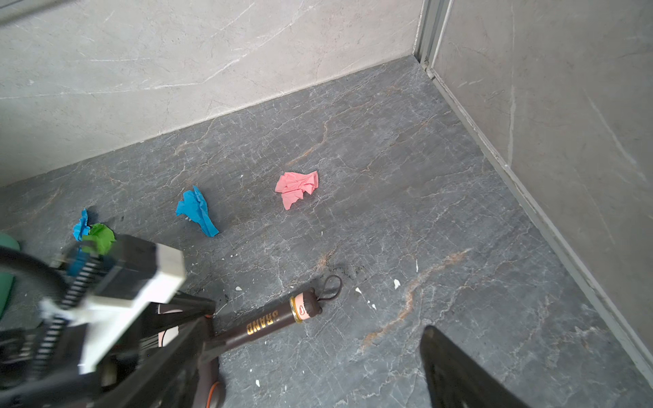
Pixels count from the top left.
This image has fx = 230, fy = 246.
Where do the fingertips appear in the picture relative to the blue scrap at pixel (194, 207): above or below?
The fingertips appear below the blue scrap at pixel (194, 207) in the picture.
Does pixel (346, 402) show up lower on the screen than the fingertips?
Yes.
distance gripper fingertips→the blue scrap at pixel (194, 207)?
My estimate: 0.331 m.
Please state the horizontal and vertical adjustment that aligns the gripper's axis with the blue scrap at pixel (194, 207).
The gripper should go 0.183 m left and 0.080 m down.
